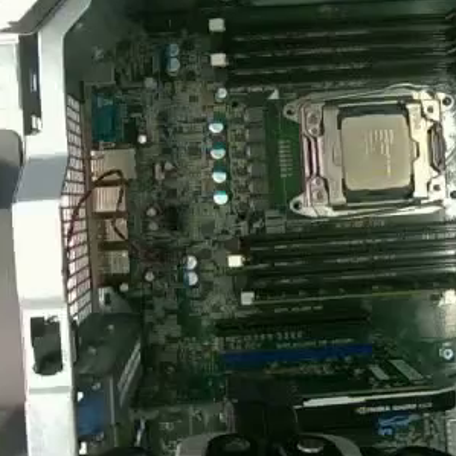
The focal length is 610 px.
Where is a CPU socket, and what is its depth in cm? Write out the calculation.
Location: (372, 147)
Endpoints: (302, 155), (446, 147)
Span in pixels = sqrt((446 - 302)**2 + (155 - 147)**2) = 144 px
Actual span ~ 8.6 cm
Depth = focal length * actual span / span in pixels = 610 * 8.6 / 144 = 36.4 cm
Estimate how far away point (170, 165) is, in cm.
34.9
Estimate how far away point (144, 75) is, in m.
0.359
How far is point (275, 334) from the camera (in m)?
0.354
